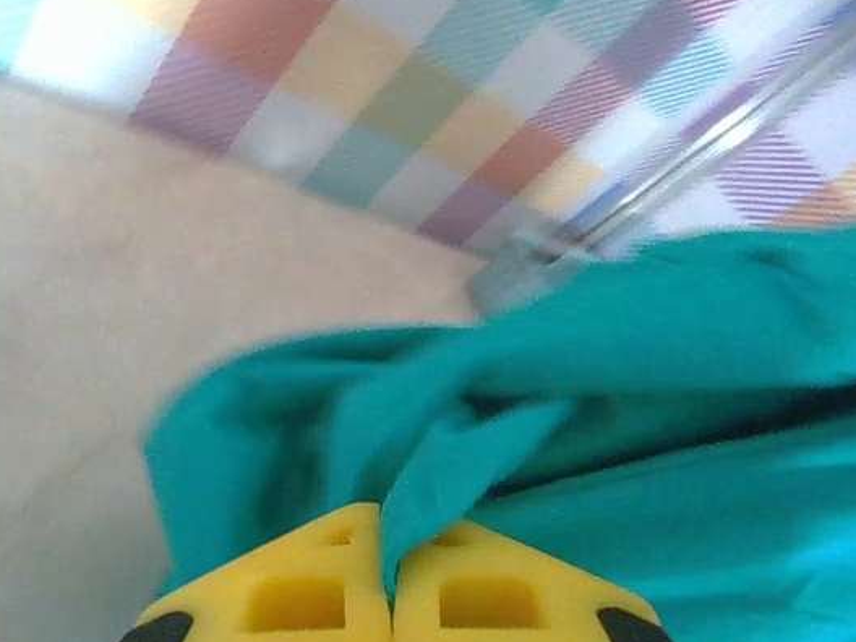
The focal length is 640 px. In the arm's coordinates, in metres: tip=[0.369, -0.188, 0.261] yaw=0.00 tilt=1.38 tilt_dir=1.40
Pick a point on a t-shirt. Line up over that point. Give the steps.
T-shirt: pixel (655, 380)
Going straight down, the gripper lands at: (391, 542)
Offset right in the image ≈ 0.019 m
Offset up in the image ≈ 0.017 m
Image right, in the arm's axes = (cos(yaw), sin(yaw)) = (cos(0.00), sin(0.00)) = (1.000, 0.000)
Image up, in the arm's axes = (-sin(yaw), cos(yaw)) = (0.000, 1.000)
Move = offset right × image right + offset up × image up = 0.019 × (1.000, 0.000) + 0.017 × (0.000, 1.000) = (0.019, 0.017) m
Goal = tip + move = (0.369, -0.188) + (0.019, 0.017) = (0.388, -0.171) m
Length of the move = √(0.019² + 0.017²) = 0.025 m
Lined up already (within 0.02 m)? 0.025 ≥ 0.02, so no
